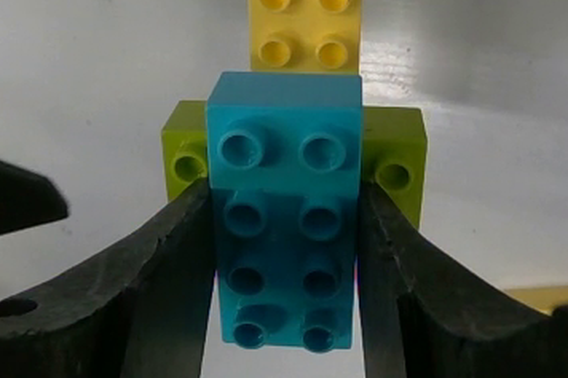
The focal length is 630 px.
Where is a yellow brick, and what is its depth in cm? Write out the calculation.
Position in the image: (305, 7)
Edge pixels: (250, 17), (360, 19)
Size in pixels = √((360 - 250)² + (19 - 17)²) = 110 px
Actual size ≈ 2.9 cm
Distance = focal length × actual size / size in pixels = 630 × 2.9 / 110 = 16.6 cm
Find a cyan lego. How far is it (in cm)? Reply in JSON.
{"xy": [284, 248], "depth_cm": 14.3}
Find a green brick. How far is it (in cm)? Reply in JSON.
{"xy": [185, 136], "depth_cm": 14.9}
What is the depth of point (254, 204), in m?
0.134
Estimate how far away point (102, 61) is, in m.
0.348
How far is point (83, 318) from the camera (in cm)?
6.9
